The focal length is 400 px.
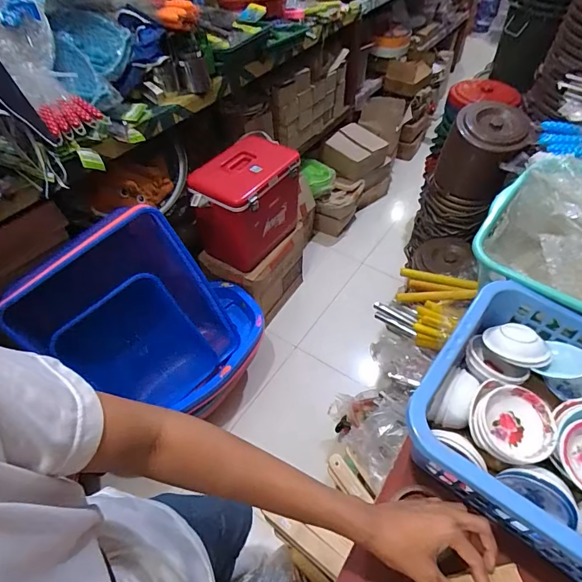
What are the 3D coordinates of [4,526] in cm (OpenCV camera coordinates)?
(-17.3, 14.2, 24.0)

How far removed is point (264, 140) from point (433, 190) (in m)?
0.641

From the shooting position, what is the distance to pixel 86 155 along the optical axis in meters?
0.969

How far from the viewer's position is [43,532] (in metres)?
0.271

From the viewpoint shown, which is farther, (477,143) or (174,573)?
(477,143)

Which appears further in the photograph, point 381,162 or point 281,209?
point 381,162

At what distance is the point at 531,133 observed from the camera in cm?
110.8

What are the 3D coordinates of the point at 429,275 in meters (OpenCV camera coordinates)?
(0.441, -0.051, 1.263)

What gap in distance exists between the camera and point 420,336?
42.32 inches

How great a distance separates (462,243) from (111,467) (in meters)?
1.298

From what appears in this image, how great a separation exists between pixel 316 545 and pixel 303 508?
496 millimetres

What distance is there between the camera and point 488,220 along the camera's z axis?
2.247 ft

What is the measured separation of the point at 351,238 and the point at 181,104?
1150mm

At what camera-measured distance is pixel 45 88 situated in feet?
3.130

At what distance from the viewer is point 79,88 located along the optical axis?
1.026 meters

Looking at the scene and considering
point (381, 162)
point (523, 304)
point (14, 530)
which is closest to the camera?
point (14, 530)

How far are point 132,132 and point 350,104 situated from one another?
1387 millimetres

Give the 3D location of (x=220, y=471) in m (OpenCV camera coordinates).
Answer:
(-0.068, 0.176, 0.388)

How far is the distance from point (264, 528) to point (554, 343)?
1017mm

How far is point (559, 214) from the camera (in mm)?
664

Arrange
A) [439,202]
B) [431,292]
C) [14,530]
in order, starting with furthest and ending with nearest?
[439,202] → [431,292] → [14,530]

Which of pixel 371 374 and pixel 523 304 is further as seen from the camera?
pixel 371 374

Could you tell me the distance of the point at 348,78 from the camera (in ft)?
6.556
